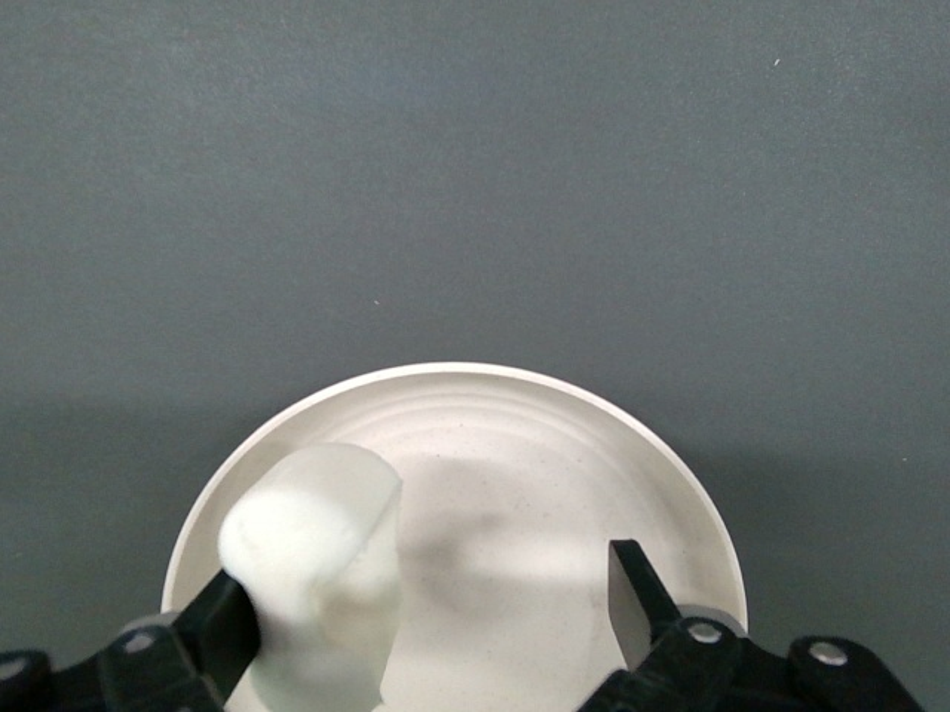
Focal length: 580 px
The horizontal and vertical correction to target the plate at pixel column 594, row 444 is 5 cm to the right and 3 cm up.
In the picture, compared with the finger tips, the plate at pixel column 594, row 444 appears higher.
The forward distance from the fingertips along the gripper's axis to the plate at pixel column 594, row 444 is 5 cm.
